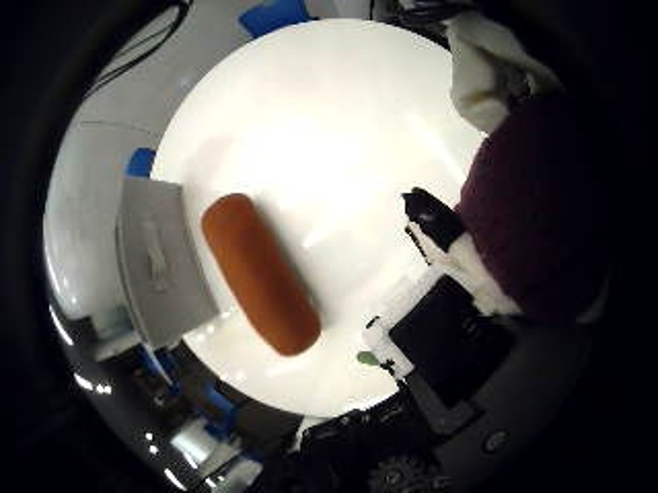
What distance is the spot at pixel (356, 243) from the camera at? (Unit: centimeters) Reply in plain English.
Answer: Relative to the camera, the spot at pixel (356, 243) sits at a depth of 18.4 cm.
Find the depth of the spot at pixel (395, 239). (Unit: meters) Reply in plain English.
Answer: From where the picture was taken, the spot at pixel (395, 239) is about 0.172 m away.
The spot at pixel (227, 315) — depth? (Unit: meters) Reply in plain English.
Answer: The camera sees the spot at pixel (227, 315) at a depth of 0.262 m.
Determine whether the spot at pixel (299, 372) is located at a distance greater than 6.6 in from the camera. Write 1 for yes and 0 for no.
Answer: 1
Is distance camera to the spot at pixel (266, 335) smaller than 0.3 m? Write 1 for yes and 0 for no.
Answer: 1
